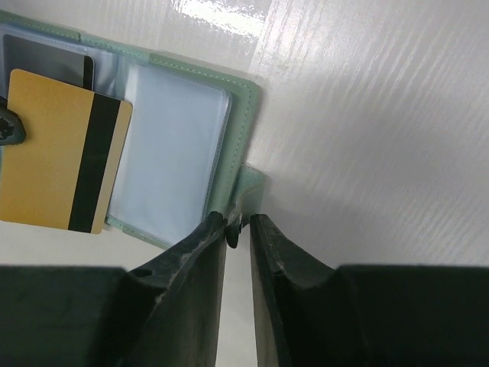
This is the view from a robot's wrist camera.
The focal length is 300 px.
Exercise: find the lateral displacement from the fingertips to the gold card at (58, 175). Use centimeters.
9.7 cm left
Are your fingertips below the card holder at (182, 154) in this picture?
yes
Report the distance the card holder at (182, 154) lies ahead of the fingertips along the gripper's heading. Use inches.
about 1.2 in
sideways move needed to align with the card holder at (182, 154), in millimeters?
29 mm left
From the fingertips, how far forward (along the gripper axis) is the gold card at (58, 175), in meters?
about 0.023 m
